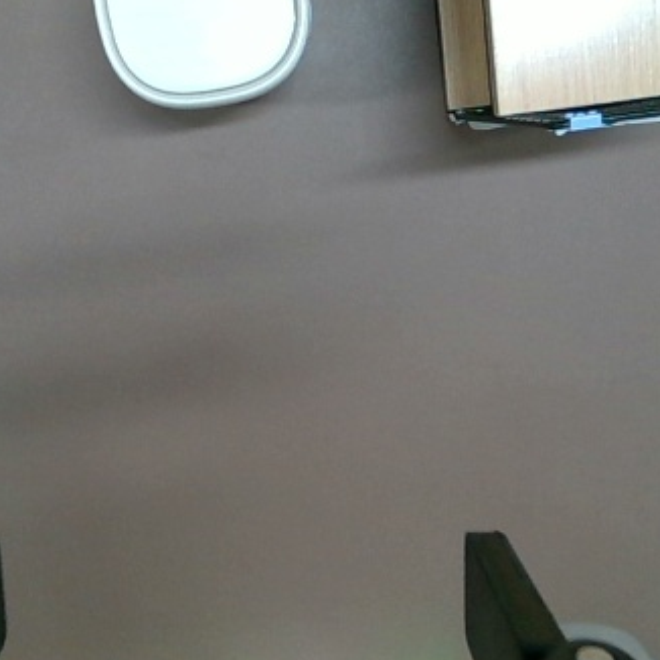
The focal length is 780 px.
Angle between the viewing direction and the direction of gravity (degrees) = 16 degrees
